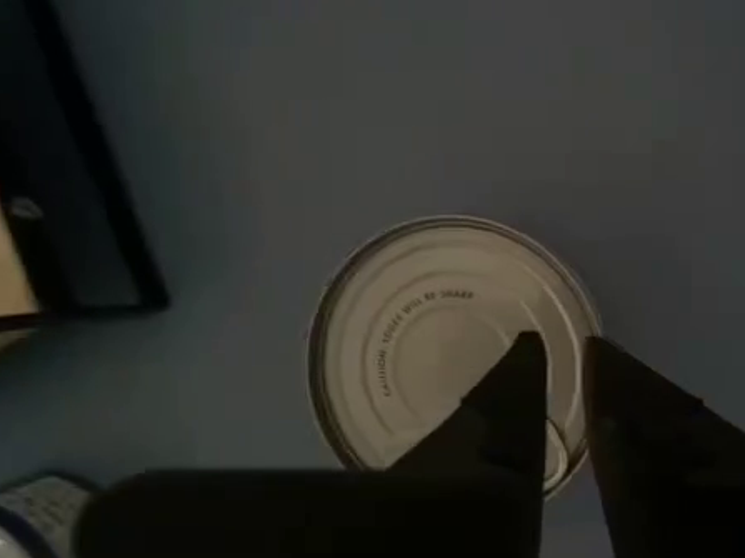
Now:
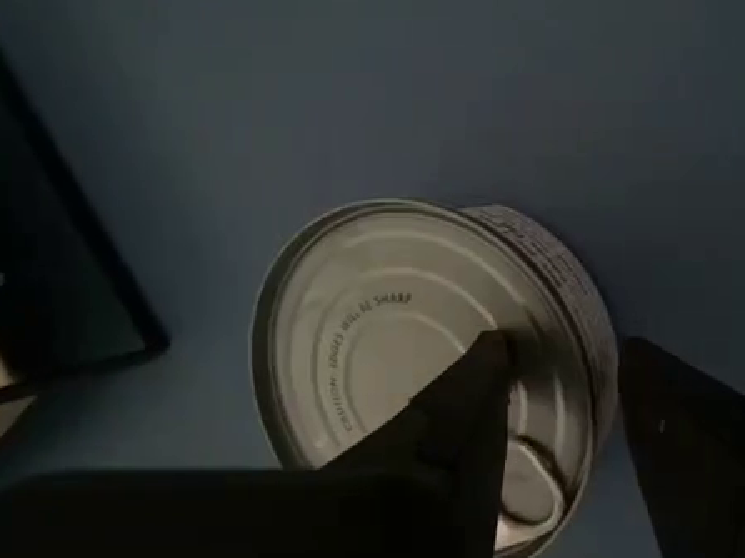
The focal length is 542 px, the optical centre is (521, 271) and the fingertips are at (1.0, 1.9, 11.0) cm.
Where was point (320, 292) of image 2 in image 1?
[378, 288]
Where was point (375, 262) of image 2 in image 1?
[432, 265]
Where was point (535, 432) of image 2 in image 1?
[555, 413]
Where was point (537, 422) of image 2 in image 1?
[558, 407]
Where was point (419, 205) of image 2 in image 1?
[481, 222]
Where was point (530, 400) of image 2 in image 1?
[556, 390]
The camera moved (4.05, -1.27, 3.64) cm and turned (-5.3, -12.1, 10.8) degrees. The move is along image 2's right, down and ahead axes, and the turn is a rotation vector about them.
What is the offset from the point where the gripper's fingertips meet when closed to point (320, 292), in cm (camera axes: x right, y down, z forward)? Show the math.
Same point in image 1: (378, 288)
Lens distortion: small
Without the rotation = (378, 288) rotated by (5.3, 12.1, -10.8) degrees = (496, 253)
Parallax in x = 496 - 320 = 176 px
Pixels from centre = 496 - 521 = -25 px
Depth = (focal length * move right - pixels from centre * move ahead) / parallax = (542 * 4.05 - (-25) * 3.64) / 176 = (2195.1 - (-91)) / 176 = 2286.1 / 176 = 13.0 cm
Right of the camera = (x - centre x) * depth / focal length = (320 - 521) * 13.0 / 542 = -4.8 cm
Down from the camera = (y - centre y) * depth / focal length = (292 - 271) * 13.0 / 542 = 0.5 cm
Offset = (right, down, depth) - fingertips = (-4.8, 0.5, 13.0) - (1.0, 1.9, 11.0) = (-5.8, -1.4, 2.0) cm
If I closed now, would that point be between the fingertips? no
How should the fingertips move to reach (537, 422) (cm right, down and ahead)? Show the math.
Same point in image 1: (558, 407)
Lens distortion: small
Without the rotation = (558, 407) rotated by (5.3, 12.1, -10.8) degrees = (695, 339)
Parallax in x = 695 - 537 = 158 px
Pixels from centre = 695 - 521 = 174 px
Depth = (focal length * move right - pixels from centre * move ahead) / parallax = (542 * 4.05 - 174 * 3.64) / 158 = (2195.1 - 633.36) / 158 = 1561.74 / 158 = 9.9 cm
Right of the camera = (x - centre x) * depth / focal length = (537 - 521) * 9.9 / 542 = 0.3 cm
Down from the camera = (y - centre y) * depth / focal length = (422 - 271) * 9.9 / 542 = 2.8 cm
Offset = (right, down, depth) - fingertips = (0.3, 2.8, 9.9) - (1.0, 1.9, 11.0) = (-0.7, 0.9, -1.1) cm
If I closed now, would that point be between the fingertips? yes
